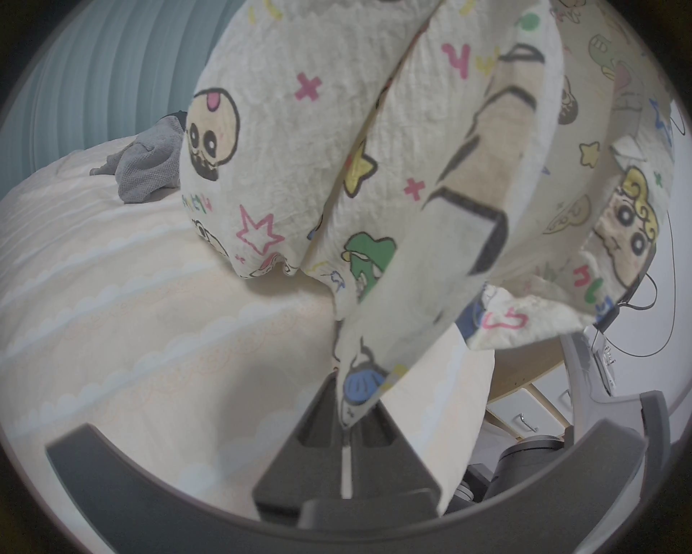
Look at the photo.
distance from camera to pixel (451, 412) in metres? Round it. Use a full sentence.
The range from the camera to pixel (451, 412) is 0.13 meters.

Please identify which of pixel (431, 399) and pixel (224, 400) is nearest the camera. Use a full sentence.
Measured from the camera, the closer of pixel (431, 399) and pixel (224, 400) is pixel (224, 400).

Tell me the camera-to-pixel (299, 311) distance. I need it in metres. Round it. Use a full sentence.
Looking through the camera, pixel (299, 311) is about 0.15 meters away.

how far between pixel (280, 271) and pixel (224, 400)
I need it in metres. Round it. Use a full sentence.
Measured point to point, pixel (280, 271) and pixel (224, 400) are 0.12 meters apart.

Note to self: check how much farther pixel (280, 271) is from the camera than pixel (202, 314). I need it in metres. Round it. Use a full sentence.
Relative to pixel (202, 314), pixel (280, 271) is further back by 0.06 meters.

